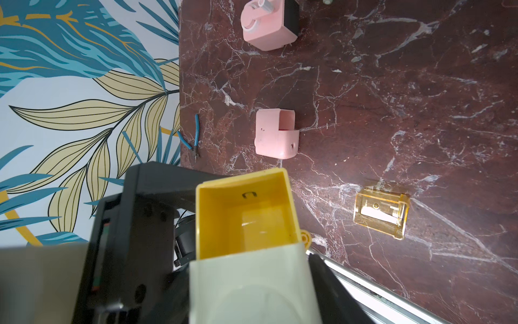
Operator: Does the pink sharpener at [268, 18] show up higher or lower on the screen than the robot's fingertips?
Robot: higher
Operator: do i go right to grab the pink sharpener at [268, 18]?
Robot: yes
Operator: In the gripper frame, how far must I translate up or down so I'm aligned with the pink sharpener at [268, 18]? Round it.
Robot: 6in up
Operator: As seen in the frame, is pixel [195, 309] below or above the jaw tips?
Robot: below
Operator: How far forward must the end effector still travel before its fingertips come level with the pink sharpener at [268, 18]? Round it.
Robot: 11in
